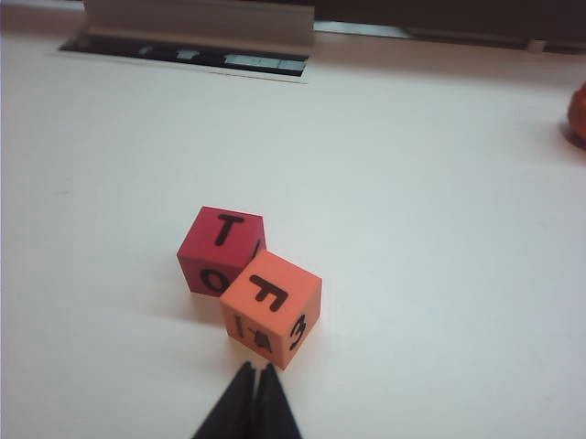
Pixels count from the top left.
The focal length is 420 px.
- Gripper needs to go left or right to reach the red-pink cube at (218, 250)?
= left
- How far is the orange cube at (271, 309) from the end effector fingertips, in inches? Round it. Leave out the unit.
= 7
- Moving forward 18 inches along where it's aimed, does the hand stay short of the red-pink cube at (218, 250)? (yes/no)
= No
